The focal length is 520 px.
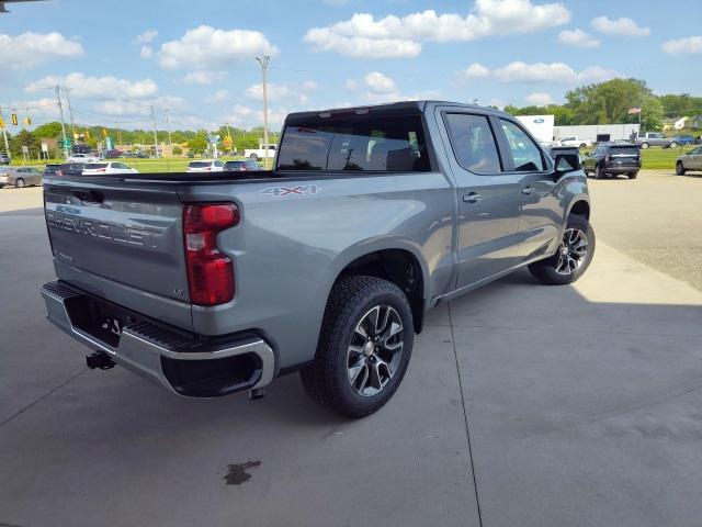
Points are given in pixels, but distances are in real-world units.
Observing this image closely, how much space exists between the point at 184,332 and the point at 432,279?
179cm

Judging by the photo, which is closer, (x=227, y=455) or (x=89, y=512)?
(x=89, y=512)

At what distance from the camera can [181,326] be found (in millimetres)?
2357

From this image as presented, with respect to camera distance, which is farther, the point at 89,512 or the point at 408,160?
the point at 408,160

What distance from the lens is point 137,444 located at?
2.92 m

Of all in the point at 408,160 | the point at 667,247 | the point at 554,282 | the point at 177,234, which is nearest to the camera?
the point at 177,234

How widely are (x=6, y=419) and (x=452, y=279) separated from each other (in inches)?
120

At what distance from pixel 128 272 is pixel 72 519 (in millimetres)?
1136

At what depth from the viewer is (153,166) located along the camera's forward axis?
174 feet

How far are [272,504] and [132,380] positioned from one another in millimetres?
1838

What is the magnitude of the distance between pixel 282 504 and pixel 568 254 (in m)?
4.61

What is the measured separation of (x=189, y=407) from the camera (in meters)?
3.33

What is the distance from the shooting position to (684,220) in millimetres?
10609

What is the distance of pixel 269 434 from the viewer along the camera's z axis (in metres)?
3.00

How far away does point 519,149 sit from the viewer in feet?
15.2

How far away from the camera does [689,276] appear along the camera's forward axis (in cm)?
618

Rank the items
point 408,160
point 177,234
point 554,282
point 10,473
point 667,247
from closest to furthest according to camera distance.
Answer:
1. point 177,234
2. point 10,473
3. point 408,160
4. point 554,282
5. point 667,247

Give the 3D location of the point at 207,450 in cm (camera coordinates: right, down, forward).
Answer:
(-79, 103, 285)

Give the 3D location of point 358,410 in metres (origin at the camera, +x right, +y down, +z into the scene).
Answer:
(0.04, 0.84, 2.99)

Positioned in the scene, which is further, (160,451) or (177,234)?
(160,451)

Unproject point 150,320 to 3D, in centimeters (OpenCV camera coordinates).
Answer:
(-97, 27, 252)

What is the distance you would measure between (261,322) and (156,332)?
50 cm

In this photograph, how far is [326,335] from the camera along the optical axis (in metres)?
2.77
